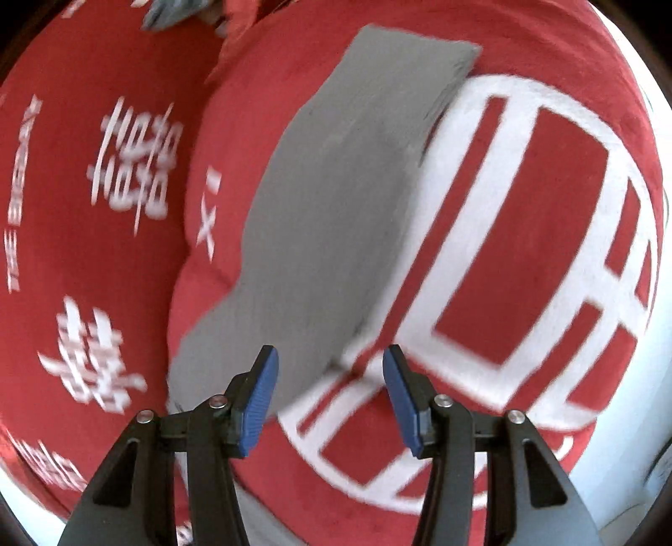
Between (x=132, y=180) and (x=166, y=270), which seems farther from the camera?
(x=166, y=270)

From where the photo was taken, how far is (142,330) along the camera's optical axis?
323 mm

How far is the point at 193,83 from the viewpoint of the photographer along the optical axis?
241 mm

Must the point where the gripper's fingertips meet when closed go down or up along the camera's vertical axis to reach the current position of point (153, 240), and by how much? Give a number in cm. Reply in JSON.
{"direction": "up", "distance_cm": 10.2}

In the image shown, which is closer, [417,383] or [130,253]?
[417,383]

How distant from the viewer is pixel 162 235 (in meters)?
0.309

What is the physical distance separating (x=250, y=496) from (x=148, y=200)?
39.4cm

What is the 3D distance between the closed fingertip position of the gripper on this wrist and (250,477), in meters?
0.205

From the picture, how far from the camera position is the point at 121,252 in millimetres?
270

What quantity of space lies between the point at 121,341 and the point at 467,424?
43.3cm

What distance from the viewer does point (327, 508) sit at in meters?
0.146

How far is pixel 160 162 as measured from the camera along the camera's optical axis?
0.265 meters

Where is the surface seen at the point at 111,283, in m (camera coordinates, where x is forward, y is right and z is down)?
(0.271, -0.310, -0.004)

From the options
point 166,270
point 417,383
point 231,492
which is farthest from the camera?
point 166,270

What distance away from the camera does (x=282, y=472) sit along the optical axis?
0.587 ft

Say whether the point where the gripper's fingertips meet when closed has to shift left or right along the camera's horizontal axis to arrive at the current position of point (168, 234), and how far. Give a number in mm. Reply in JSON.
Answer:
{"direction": "left", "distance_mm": 233}

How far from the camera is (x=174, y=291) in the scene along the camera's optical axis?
34.6 centimetres

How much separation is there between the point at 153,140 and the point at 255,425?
1.182 ft

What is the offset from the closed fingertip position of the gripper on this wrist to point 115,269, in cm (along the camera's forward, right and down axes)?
(14.1, -30.1, -6.0)

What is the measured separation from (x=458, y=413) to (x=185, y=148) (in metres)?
0.399

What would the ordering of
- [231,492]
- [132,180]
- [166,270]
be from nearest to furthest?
1. [231,492]
2. [132,180]
3. [166,270]

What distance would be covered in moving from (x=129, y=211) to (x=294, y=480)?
1.203 ft

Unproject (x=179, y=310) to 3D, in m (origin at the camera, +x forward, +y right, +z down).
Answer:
(0.334, -0.221, 0.036)

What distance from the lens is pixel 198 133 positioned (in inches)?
10.80

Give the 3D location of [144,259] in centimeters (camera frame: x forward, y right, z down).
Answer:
(30.0, -26.5, -3.8)

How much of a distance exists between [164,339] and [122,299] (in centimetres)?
10.2

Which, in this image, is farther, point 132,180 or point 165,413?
point 165,413
